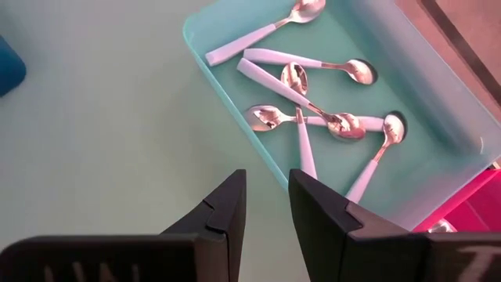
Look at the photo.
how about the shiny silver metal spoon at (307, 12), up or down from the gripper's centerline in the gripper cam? up
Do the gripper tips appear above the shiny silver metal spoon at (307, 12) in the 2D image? no
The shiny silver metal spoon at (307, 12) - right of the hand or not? yes
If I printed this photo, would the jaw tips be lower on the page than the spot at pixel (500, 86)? yes
